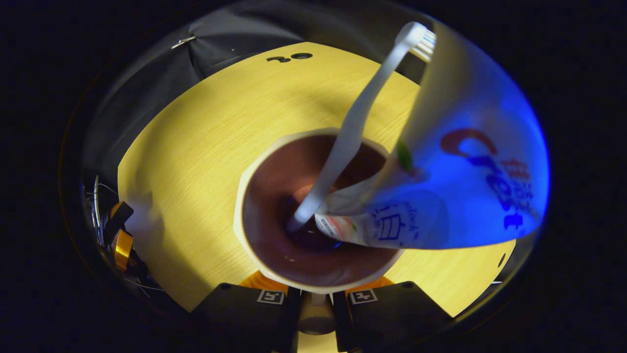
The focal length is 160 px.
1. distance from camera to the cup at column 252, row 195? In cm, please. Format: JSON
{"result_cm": 7.4}
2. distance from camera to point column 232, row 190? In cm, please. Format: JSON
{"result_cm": 17.0}
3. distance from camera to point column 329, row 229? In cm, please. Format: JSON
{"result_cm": 10.0}
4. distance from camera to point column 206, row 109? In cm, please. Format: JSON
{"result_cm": 21.9}
